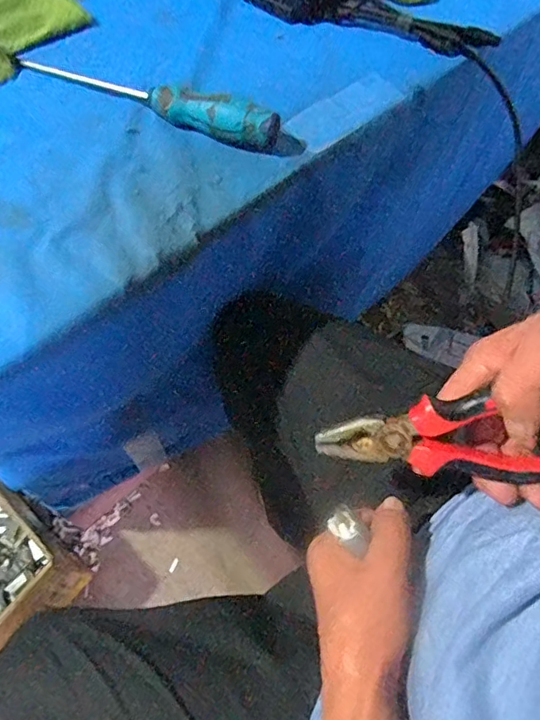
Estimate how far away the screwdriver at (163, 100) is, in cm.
43.4
